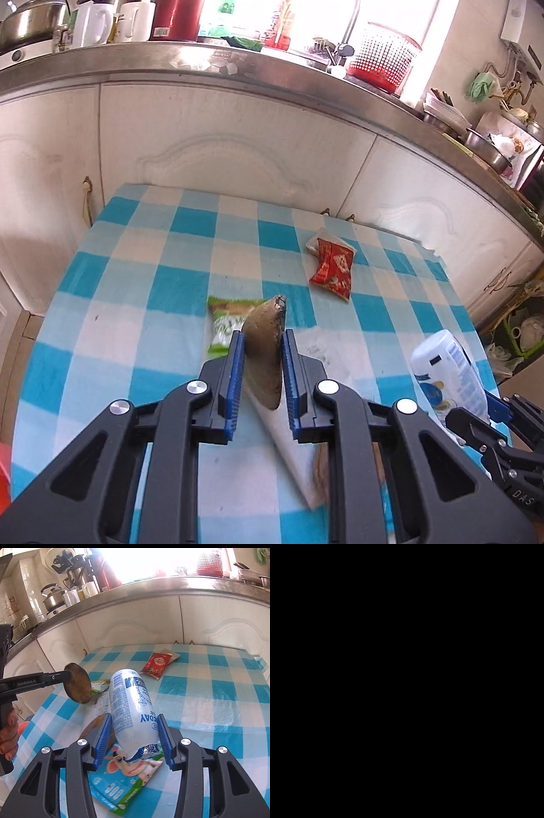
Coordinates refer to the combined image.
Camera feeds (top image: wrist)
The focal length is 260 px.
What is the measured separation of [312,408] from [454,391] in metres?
0.129

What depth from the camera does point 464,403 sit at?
0.394ft

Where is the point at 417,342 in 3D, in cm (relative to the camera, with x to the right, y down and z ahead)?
(18.7, 8.9, 28.2)

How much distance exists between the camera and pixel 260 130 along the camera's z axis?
309 millimetres

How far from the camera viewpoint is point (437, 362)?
5.38 inches

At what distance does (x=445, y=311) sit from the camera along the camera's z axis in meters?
0.349

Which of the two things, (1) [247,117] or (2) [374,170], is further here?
(2) [374,170]

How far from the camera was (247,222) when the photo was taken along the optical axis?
34.2 centimetres

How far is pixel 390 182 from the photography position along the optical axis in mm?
388

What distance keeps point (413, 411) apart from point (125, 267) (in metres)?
0.261

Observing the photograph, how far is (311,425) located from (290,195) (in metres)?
0.372

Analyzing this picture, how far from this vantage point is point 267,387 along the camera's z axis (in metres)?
0.111

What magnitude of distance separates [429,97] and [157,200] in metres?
0.908

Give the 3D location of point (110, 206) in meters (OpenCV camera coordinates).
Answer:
(-0.214, -0.089, 0.286)

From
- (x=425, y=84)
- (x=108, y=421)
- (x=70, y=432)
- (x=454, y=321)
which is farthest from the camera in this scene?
(x=425, y=84)

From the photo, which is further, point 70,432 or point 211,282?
point 211,282

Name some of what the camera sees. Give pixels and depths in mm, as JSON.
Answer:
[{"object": "green snack wrapper", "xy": [225, 325], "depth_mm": 196}, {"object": "checked table", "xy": [142, 293], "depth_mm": 219}, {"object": "red sachet", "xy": [332, 268], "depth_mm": 295}, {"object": "bottle", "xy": [452, 372], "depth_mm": 129}]

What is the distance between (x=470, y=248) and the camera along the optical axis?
54.4 centimetres
